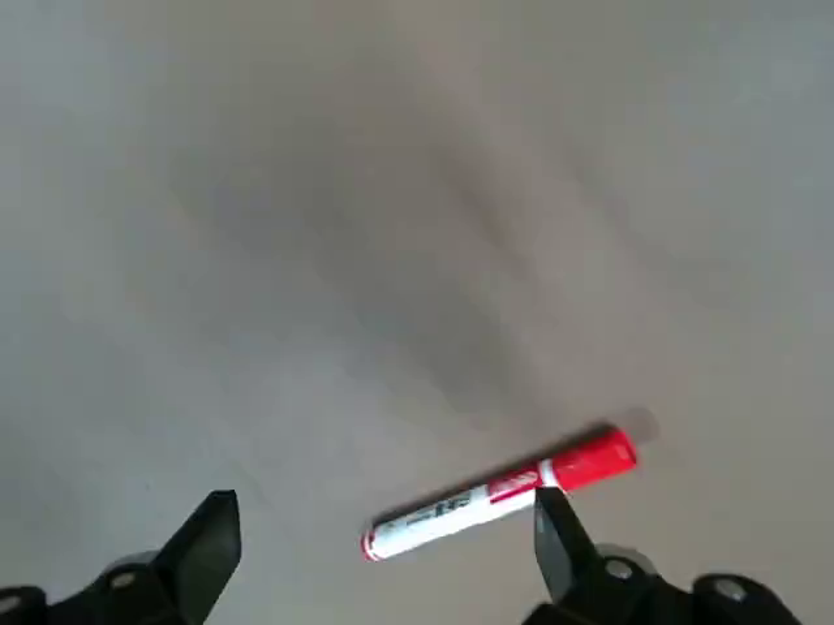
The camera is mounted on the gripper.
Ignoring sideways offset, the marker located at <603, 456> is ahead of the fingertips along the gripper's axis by 4 cm.
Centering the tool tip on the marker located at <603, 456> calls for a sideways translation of 8 cm right.
